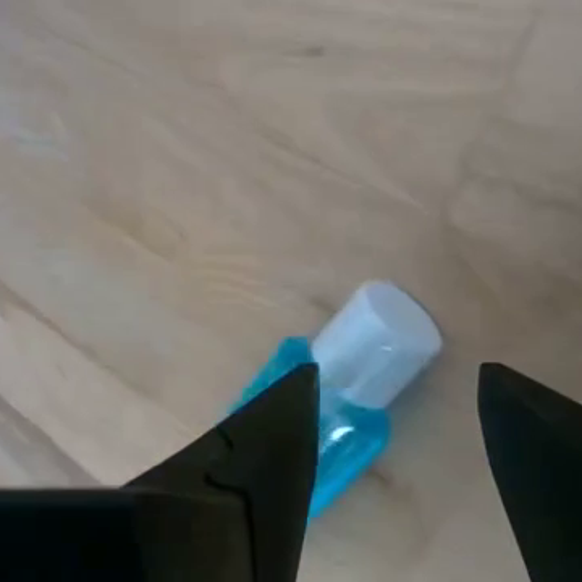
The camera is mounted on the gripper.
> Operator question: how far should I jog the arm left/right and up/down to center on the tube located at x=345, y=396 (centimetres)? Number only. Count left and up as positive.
(1.1, -0.9)
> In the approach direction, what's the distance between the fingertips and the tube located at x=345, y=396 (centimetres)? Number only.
0.8
